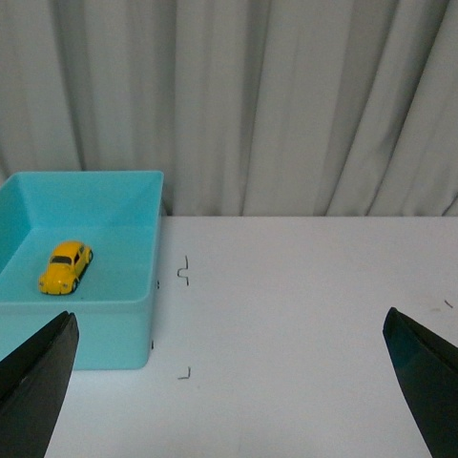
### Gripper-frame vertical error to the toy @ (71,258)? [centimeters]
20.2 cm down

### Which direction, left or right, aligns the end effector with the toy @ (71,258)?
left

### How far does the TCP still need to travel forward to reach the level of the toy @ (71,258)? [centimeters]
~33.2 cm

